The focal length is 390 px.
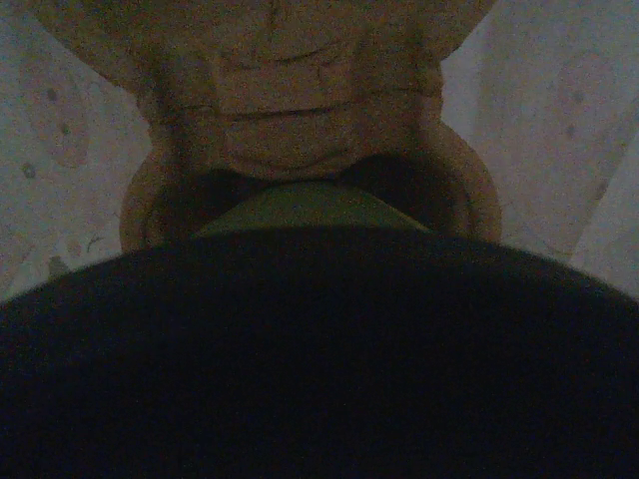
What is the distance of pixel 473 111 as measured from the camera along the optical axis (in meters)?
0.131

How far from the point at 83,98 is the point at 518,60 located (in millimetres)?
144

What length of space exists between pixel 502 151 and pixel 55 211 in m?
0.172

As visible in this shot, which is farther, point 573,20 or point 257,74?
point 573,20

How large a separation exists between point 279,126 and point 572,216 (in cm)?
12.7

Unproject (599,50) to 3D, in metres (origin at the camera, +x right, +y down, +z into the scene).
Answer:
(0.088, -0.059, 0.121)

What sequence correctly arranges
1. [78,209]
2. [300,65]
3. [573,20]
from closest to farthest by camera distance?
[300,65], [573,20], [78,209]

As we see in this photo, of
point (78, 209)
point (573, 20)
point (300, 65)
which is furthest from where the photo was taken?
point (78, 209)

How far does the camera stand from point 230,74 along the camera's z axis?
82 mm

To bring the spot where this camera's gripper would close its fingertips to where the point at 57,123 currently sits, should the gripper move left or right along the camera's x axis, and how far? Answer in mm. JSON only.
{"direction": "left", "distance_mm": 93}

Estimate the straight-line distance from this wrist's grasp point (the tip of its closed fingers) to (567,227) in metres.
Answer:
0.121

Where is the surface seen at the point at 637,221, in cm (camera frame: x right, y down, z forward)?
(12.5, -0.7, 15.1)

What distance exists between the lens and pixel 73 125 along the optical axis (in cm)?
13.7

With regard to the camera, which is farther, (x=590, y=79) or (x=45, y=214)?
(x=45, y=214)

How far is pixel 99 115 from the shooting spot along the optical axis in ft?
0.442

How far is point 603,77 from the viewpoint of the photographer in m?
0.125

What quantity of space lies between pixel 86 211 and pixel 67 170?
1.7 cm

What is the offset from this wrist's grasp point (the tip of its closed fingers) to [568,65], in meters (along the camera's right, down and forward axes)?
(0.078, -0.089, 0.029)

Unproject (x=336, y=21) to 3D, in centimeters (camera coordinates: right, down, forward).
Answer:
(0.4, -4.5, 8.1)

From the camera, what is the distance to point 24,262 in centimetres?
16.8

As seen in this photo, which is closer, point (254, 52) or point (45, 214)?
point (254, 52)

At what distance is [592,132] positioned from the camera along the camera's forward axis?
0.134 metres

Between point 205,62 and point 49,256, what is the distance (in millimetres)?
131

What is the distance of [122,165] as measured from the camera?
0.144 meters

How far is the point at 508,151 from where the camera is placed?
0.454ft

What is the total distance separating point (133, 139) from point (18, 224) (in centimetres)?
6.7
